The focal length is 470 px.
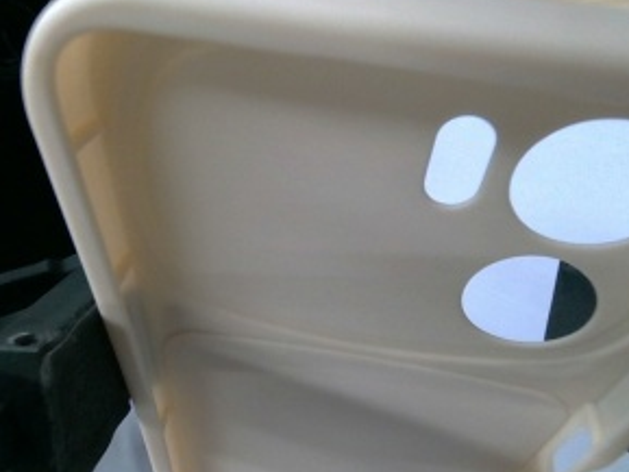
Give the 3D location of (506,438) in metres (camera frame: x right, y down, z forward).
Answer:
(0.035, 0.037, 0.088)

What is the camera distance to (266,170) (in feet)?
0.212

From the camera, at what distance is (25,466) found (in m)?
0.066

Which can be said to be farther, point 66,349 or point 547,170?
point 547,170

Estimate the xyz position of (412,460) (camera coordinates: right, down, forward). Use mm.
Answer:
(20, 45, 96)

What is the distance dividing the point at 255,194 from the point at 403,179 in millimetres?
21

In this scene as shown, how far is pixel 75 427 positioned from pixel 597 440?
8.1cm

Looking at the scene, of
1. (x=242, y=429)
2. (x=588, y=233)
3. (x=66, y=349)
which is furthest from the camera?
(x=588, y=233)

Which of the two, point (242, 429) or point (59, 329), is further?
point (242, 429)

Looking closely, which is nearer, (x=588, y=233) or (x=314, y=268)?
(x=314, y=268)

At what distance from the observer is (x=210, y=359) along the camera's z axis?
0.287ft

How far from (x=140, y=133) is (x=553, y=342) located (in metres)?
0.069

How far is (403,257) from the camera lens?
6.9 centimetres

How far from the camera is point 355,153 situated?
0.061 metres

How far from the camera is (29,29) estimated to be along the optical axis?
84.7cm

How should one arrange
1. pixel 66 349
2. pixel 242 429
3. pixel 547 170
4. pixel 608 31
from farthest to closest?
pixel 547 170 > pixel 242 429 > pixel 66 349 > pixel 608 31

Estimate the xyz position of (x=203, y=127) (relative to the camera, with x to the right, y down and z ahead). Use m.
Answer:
(-0.015, -0.014, 0.062)

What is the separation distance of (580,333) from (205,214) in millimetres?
59

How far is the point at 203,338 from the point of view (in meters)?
0.085

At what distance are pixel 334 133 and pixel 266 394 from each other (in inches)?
2.15

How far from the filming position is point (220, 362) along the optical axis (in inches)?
3.45

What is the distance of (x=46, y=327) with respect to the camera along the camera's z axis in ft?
0.220

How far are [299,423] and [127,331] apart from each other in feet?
0.130
